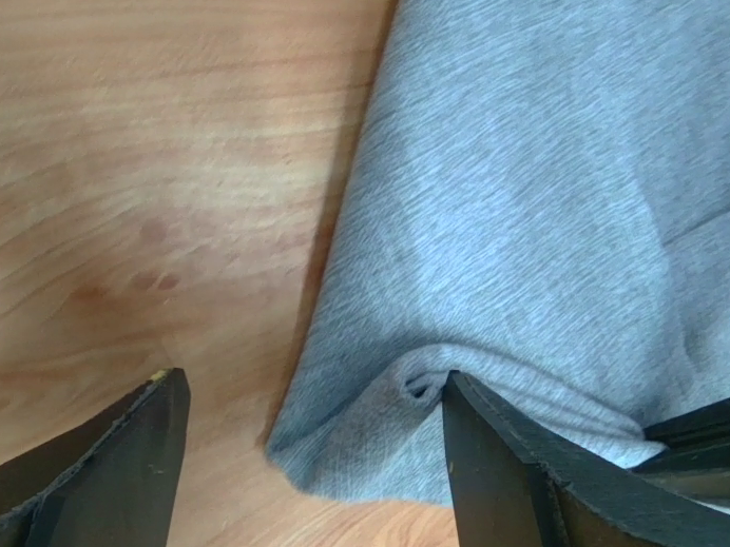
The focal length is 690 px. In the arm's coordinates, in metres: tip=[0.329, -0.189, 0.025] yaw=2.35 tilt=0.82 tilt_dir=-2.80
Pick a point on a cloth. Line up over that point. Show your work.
Cloth: pixel (674, 106)
Going straight down, the gripper lands at: (284, 374)
Offset right in the picture: about 0.116 m
Offset up in the picture: about 0.069 m
Picture right, in the arm's axes = (cos(yaw), sin(yaw)) = (cos(2.35), sin(2.35)) = (-0.703, 0.711)
Picture up, in the arm's axes = (-sin(yaw), cos(yaw)) = (-0.711, -0.703)
Move = offset right * picture right + offset up * picture up = 0.116 * (-0.703, 0.711) + 0.069 * (-0.711, -0.703) = (-0.131, 0.034) m
New position = tip + move = (0.329, -0.189) + (-0.131, 0.034) = (0.198, -0.155) m
Distance to move = sqrt((-0.131)^2 + 0.034^2) = 0.135 m
Lined up to begin with (within 0.02 m)? 0.135 >= 0.02, so no
